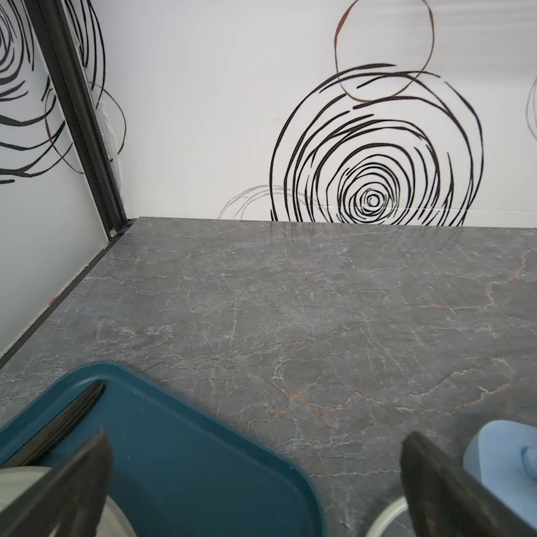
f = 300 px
Prompt: whats the distance gripper tips -> the blue tray @ 156,446
Roughly is fine. Tell me briefly.
Response: Estimated at 6 inches.

Prompt: Camera distance of the blue socket cube @ 519,465? Roughly is fine. Answer in a sentence.
Response: The blue socket cube @ 519,465 sits about 7 inches away.

Prompt: Looking through the wrist camera, do I go up or down to face the blue socket cube @ 519,465 head-on? Tell me briefly.
Response: In the picture, down.

Prompt: For the blue socket cube @ 519,465, what's the left/right correction for the gripper? Roughly is fine. Tell me briefly.
Response: Should be 6 inches right.

